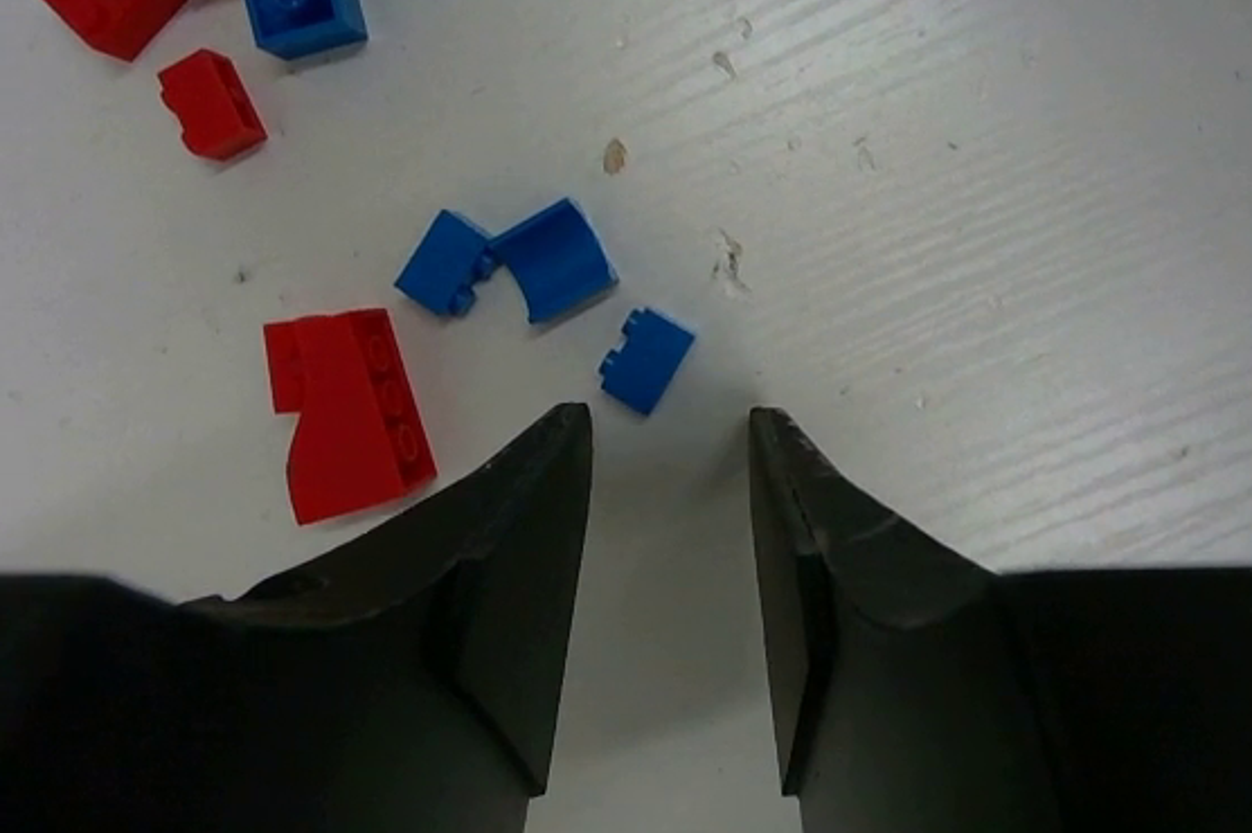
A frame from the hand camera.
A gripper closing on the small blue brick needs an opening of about 0.4 inches.
